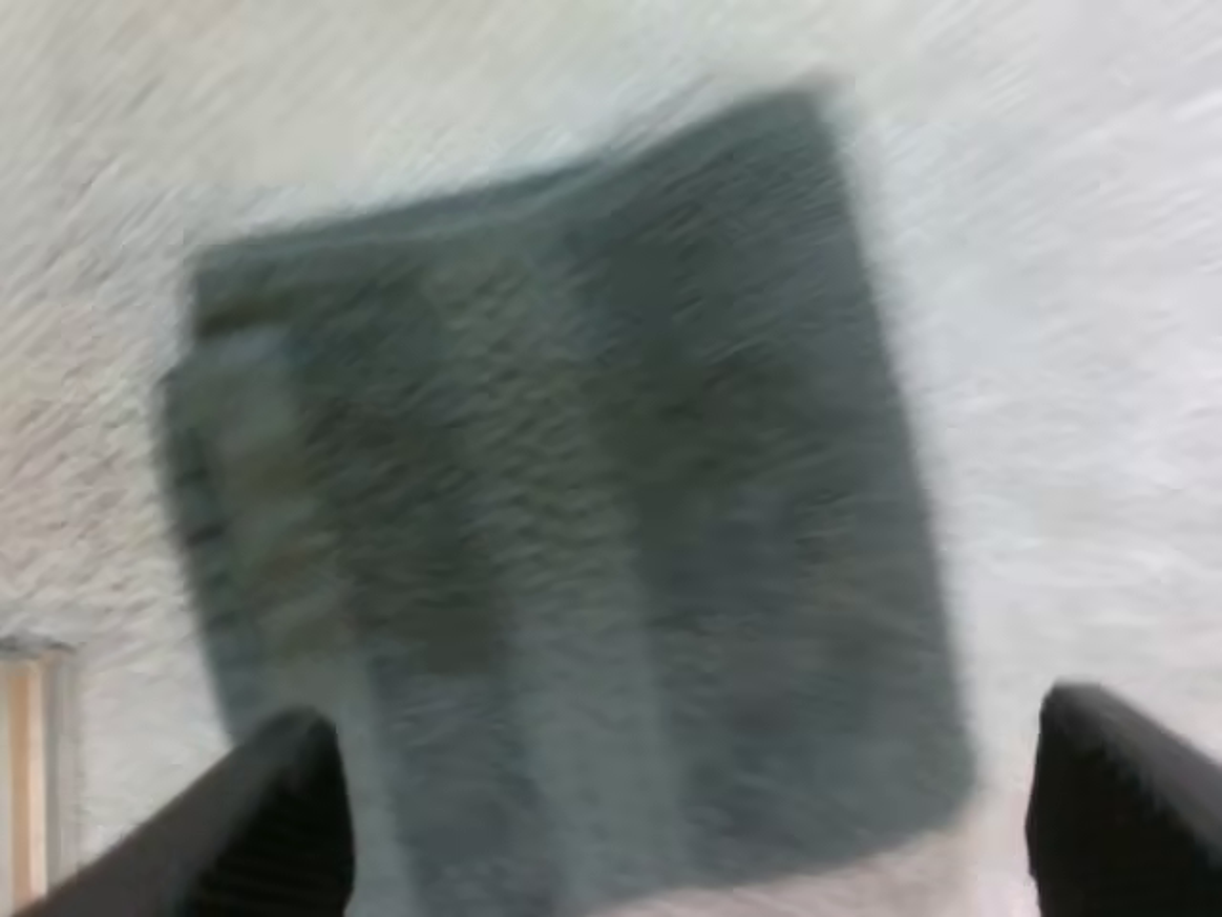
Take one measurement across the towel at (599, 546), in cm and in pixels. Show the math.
Physical span ≈ 16.1 cm
Edges: (209, 647), (914, 466)
Apparent span = sqrt((914 - 209)^2 + (647 - 466)^2) = 728 px
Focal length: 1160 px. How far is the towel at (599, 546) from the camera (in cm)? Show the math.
Depth = focal length * physical span / apparent span = 1160 * 16.1 / 728 = 25.7 cm
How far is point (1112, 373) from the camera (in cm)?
27.1
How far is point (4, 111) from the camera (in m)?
0.248
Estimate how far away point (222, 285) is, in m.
0.249
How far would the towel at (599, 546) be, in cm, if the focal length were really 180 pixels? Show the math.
Depth = focal length * physical span / apparent span = 180 * 16.1 / 728 = 4.0 cm
